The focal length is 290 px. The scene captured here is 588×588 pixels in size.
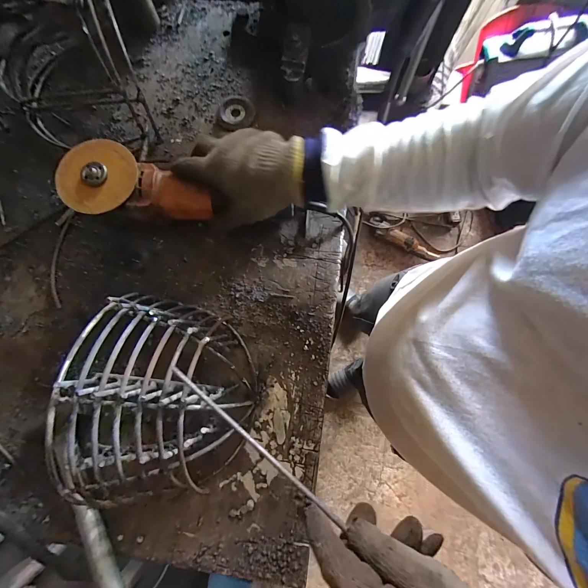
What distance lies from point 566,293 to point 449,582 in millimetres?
199

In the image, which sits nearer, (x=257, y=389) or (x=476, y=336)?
(x=476, y=336)

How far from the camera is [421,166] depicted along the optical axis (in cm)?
29.3

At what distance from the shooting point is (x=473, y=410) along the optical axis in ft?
0.765

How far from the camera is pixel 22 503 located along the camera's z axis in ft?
1.171

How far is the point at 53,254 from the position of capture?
0.424 metres

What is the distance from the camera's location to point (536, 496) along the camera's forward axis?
0.188 metres

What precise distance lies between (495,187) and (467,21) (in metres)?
1.559

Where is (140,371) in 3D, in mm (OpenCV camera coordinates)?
(-208, 105, 396)

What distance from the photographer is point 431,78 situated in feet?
3.673

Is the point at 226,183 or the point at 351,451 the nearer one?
the point at 226,183

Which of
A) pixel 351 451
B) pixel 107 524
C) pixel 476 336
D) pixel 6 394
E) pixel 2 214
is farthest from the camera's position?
pixel 351 451

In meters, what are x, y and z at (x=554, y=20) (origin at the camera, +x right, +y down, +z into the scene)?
(0.798, -0.837, 0.896)

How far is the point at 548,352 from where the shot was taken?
19.6 cm

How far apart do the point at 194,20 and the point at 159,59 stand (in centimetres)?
9.1

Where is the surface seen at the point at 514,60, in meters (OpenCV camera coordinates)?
(0.755, -0.800, 1.003)

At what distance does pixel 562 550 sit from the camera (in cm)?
17.1

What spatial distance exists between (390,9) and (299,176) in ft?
1.045

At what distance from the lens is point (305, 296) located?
40.9cm

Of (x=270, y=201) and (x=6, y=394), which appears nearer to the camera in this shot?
(x=270, y=201)

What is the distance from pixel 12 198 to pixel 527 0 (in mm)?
1625

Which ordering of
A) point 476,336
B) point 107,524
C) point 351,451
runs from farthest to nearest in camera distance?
point 351,451 → point 107,524 → point 476,336

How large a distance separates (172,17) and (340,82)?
0.311 m
